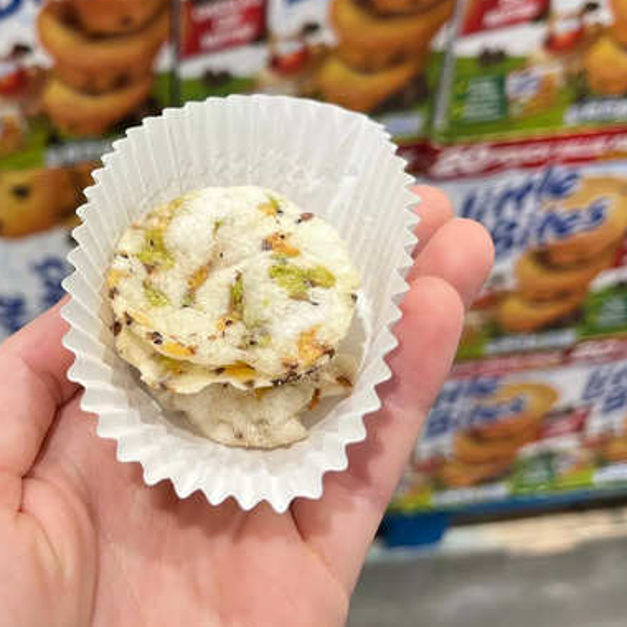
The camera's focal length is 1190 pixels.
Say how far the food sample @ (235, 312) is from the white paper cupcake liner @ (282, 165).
3.8cm

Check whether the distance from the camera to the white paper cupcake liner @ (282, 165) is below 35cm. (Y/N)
Y

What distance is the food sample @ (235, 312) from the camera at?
19.3cm

